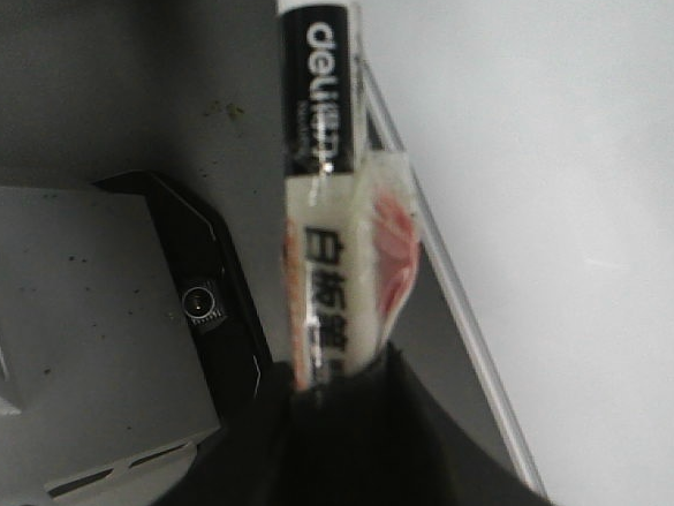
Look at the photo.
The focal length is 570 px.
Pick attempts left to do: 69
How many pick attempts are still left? There are 69 pick attempts left to do.
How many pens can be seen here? Just one
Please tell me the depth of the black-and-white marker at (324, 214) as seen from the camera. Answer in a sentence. The black-and-white marker at (324, 214) sits about 10.3 centimetres away.
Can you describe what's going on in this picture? A pen with printed lettering is close to the camera, its lower end meeting a dark, blurry shape at the bottom edge. Behind it are a grey boxy object on the left, a dark grey surface, and a pale panel with a thin light edge on the right. The view is tilted and somewhat blurry.
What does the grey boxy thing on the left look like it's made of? Metal, or possibly hard plastic
